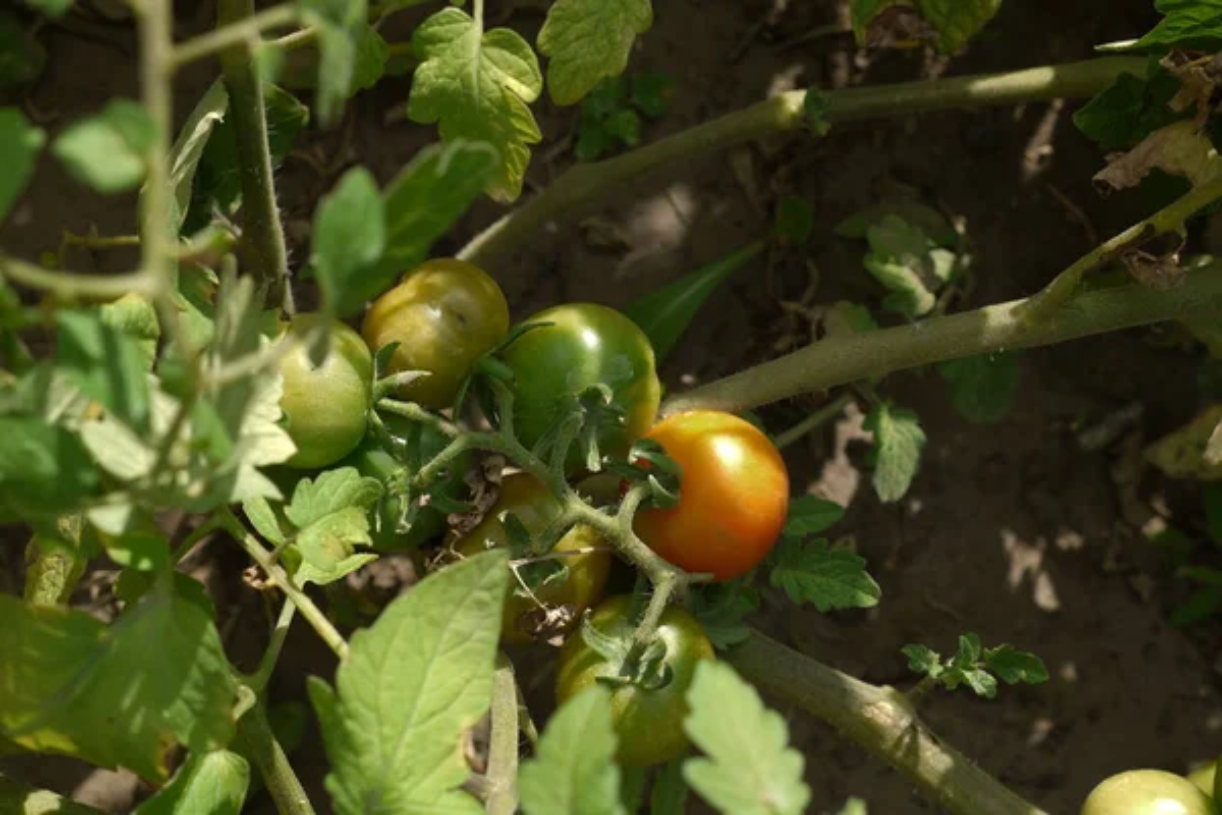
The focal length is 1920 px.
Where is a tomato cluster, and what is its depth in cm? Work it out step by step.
Location: (522, 504)
Edges: (298, 316), (709, 642)
Span in the image = √((709 - 298)² + (642 - 316)²) = 525 px
Real span ≈ 16.4 cm
Depth = focal length × real span / span in the image = 1920 × 16.4 / 525 = 60.0 cm
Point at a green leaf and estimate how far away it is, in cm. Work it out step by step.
Location: (477, 90)
Edges: (436, 13), (520, 192)
Span in the image = √((520 - 436)² + (192 - 13)²) = 198 px
Real span ≈ 6.0 cm
Depth = focal length × real span / span in the image = 1920 × 6.0 / 198 = 58.2 cm
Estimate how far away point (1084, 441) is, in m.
0.768
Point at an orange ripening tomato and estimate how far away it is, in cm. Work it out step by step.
Location: (717, 496)
Edges: (715, 579), (721, 412)
Span in the image = √((721 - 715)² + (579 - 412)²) = 167 px
Real span ≈ 5.2 cm
Depth = focal length × real span / span in the image = 1920 × 5.2 / 167 = 59.8 cm
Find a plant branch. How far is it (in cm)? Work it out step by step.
Location: (783, 119)
Edges: (459, 253), (1143, 64)
Span in the image = √((1143 - 459)² + (253 - 64)²) = 710 px
Real span ≈ 26.2 cm
Depth = focal length × real span / span in the image = 1920 × 26.2 / 710 = 70.9 cm
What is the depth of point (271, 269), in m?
0.635
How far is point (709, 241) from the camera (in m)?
0.770
